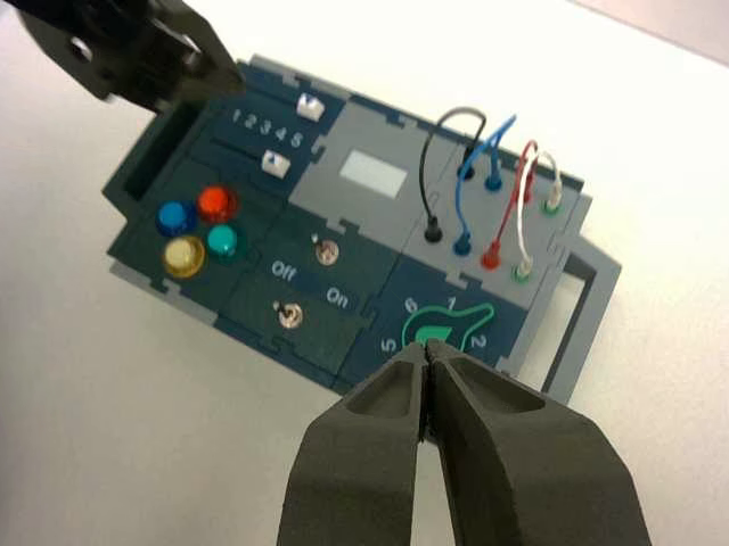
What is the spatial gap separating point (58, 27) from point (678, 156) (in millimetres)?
480

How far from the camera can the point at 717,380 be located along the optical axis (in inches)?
14.76

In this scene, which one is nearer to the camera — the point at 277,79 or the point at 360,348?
the point at 360,348

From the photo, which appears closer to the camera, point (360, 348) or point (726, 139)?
point (360, 348)

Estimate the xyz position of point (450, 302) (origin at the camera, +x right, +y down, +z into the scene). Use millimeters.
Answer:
(61, 20, 337)

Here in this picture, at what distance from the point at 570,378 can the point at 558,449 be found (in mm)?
265

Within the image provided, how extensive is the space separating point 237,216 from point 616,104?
1.225 ft

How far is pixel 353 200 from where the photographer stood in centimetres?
36.9

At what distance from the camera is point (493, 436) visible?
3.11 inches

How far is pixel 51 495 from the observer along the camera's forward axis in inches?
16.74

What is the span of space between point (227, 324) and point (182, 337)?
0.117m

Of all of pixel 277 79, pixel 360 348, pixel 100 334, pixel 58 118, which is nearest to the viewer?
pixel 360 348

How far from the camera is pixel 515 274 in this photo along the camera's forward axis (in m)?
0.333

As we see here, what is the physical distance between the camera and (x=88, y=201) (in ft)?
1.656

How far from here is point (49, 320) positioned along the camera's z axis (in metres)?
0.473

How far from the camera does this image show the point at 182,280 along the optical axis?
0.369 meters

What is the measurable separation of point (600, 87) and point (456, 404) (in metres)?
0.473

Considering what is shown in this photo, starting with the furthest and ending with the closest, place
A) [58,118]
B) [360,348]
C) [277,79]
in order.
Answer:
[58,118]
[277,79]
[360,348]

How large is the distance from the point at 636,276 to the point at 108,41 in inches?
16.21

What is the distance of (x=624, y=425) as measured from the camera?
1.231ft

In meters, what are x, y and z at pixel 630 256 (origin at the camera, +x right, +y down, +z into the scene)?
(0.236, -0.015, 0.414)

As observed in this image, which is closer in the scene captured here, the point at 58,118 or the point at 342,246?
the point at 342,246

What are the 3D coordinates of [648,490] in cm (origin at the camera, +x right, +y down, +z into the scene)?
(22.2, 17.0, 36.0)
